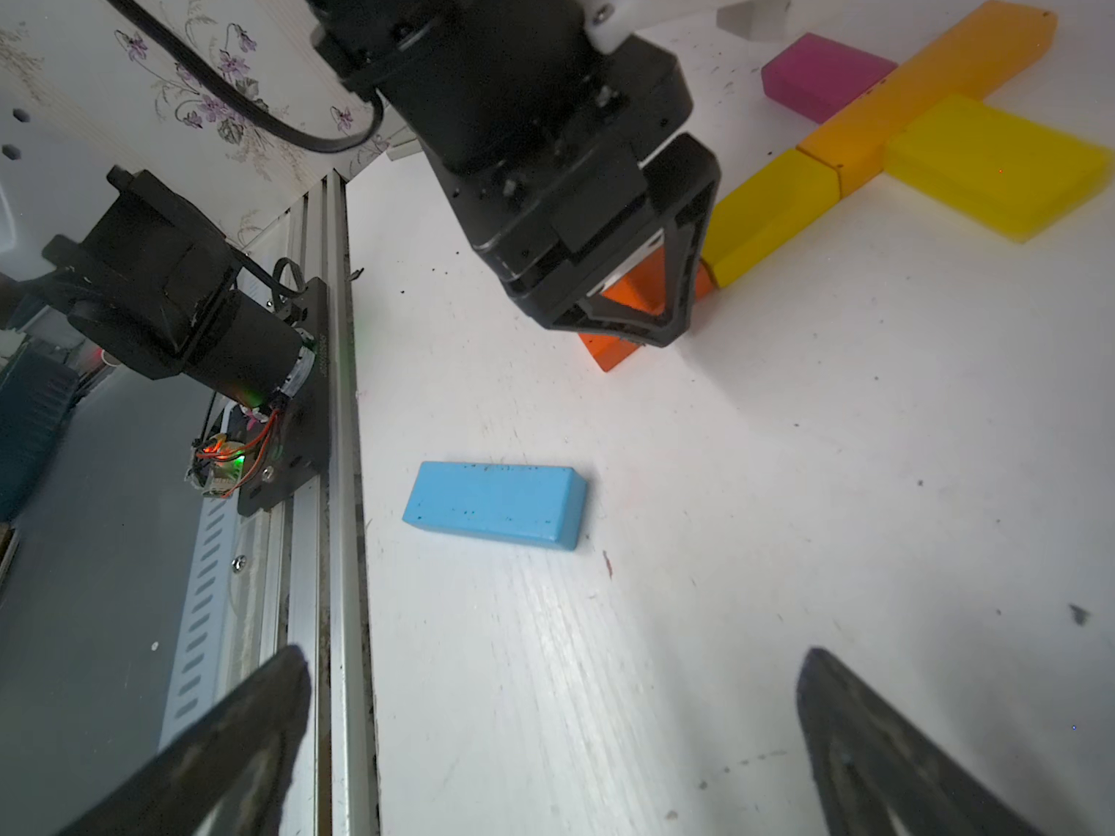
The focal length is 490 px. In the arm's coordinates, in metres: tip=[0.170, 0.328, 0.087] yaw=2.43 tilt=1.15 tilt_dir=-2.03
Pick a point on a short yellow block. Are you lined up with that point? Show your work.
Short yellow block: at (1003, 168)
Spot straight below the gripper: (669, 714)
Offset right in the picture ≈ 0.143 m
Offset up in the picture ≈ 0.145 m
Picture right, in the arm's axes = (cos(yaw), sin(yaw)) = (cos(2.43), sin(2.43)) = (-0.757, 0.653)
Picture up, in the arm's axes = (-sin(yaw), cos(yaw)) = (-0.653, -0.757)
Move = offset right * picture right + offset up * picture up = 0.143 * (-0.757, 0.653) + 0.145 * (-0.653, -0.757) = (-0.203, -0.016) m
New position = tip + move = (0.170, 0.328) + (-0.203, -0.016) = (-0.033, 0.312) m
Distance to move = sqrt((-0.203)^2 + (-0.016)^2) = 0.204 m
Lined up (within 0.02 m)? 0.204 >= 0.02, so no
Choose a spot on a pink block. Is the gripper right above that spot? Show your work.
Pink block: at (818, 73)
Spot straight below the gripper: (669, 714)
Offset right in the picture ≈ 0.114 m
Offset up in the picture ≈ 0.243 m
Picture right, in the arm's axes = (cos(yaw), sin(yaw)) = (cos(2.43), sin(2.43)) = (-0.757, 0.653)
Picture up, in the arm's axes = (-sin(yaw), cos(yaw)) = (-0.653, -0.757)
Move = offset right * picture right + offset up * picture up = 0.114 * (-0.757, 0.653) + 0.243 * (-0.653, -0.757) = (-0.245, -0.110) m
New position = tip + move = (0.170, 0.328) + (-0.245, -0.110) = (-0.075, 0.218) m
Distance to move = sqrt((-0.245)^2 + (-0.110)^2) = 0.269 m
Lined up (within 0.02 m)? 0.269 >= 0.02, so no
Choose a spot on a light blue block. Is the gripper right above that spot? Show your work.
Light blue block: at (490, 501)
Spot straight below the gripper: (669, 714)
Offset right in the picture ≈ -0.065 m
Offset up in the picture ≈ 0.075 m
Picture right, in the arm's axes = (cos(yaw), sin(yaw)) = (cos(2.43), sin(2.43)) = (-0.757, 0.653)
Picture up, in the arm's axes = (-sin(yaw), cos(yaw)) = (-0.653, -0.757)
Move = offset right * picture right + offset up * picture up = -0.065 * (-0.757, 0.653) + 0.075 * (-0.653, -0.757) = (0.000, -0.099) m
New position = tip + move = (0.170, 0.328) + (0.000, -0.099) = (0.170, 0.229) m
Distance to move = sqrt(0.000^2 + (-0.099)^2) = 0.099 m
Lined up (within 0.02 m)? 0.099 >= 0.02, so no
